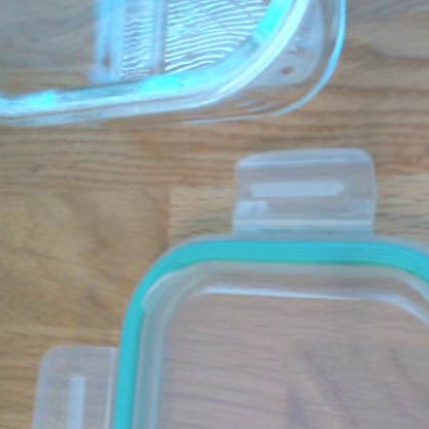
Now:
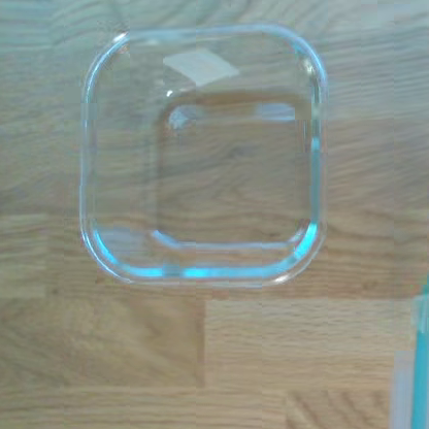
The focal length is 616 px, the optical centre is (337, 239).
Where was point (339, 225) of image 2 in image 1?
[384, 45]
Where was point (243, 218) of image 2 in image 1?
hidden
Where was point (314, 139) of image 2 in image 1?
out of view
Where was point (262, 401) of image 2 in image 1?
[245, 357]
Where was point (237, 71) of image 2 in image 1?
out of view
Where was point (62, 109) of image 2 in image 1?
out of view
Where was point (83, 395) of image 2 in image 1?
[7, 337]
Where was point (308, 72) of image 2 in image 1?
out of view
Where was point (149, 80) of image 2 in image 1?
out of view
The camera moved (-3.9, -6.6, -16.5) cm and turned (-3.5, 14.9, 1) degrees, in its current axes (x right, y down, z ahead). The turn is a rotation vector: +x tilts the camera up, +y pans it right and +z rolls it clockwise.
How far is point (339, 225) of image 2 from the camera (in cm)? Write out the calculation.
In image 1: (384, 45)
Lens distortion: small
Corrected for the turn = (384, 45) rotated by (3.5, -14.9, -1) degrees = (218, 0)
Parallax in y = 0 − 225 = -225 px
Pixels from centre = 0 − 239 = -239 px
Depth = (focal length × move down − pixels from centre × move ahead) ÷ parallax = (616 × (-6.6) − (-239) × (-16.5)) ÷ (-225) = (-4065.6 − 3943.5) ÷ (-225) = -8009.1 ÷ (-225) = 35.6 cm
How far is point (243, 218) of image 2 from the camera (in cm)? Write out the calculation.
In image 1: hidden, so can't triangulate
Estimated depth ≈ 36.5 cm
